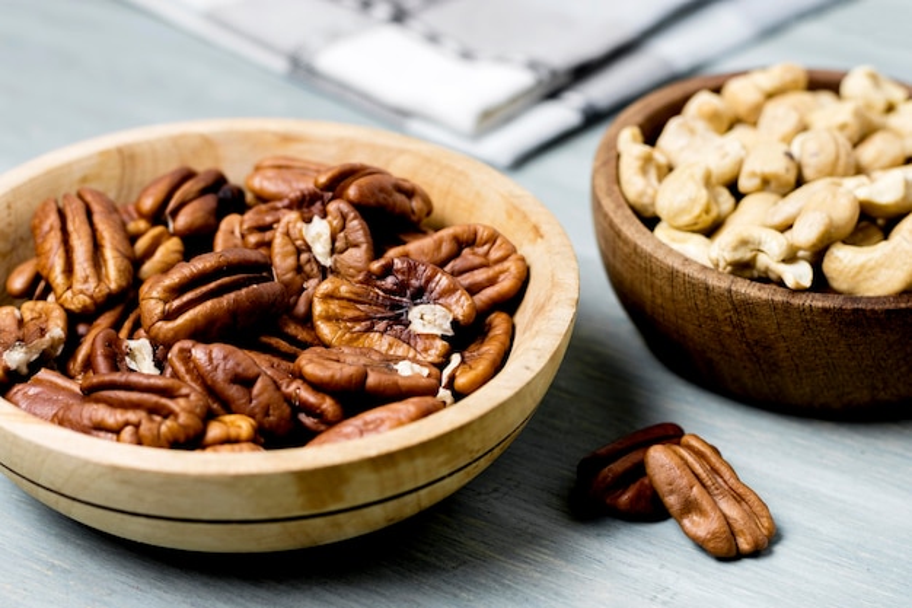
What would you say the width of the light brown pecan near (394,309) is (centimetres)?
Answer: 2.2 centimetres
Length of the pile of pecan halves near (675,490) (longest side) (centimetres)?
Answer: 4.5 centimetres
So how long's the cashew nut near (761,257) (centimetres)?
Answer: 2.4 centimetres
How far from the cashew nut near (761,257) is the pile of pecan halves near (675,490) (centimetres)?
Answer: 5.9 centimetres
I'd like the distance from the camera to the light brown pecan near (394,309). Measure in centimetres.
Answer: 38.9 centimetres
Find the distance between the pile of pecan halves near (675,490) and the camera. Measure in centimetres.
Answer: 37.0 centimetres
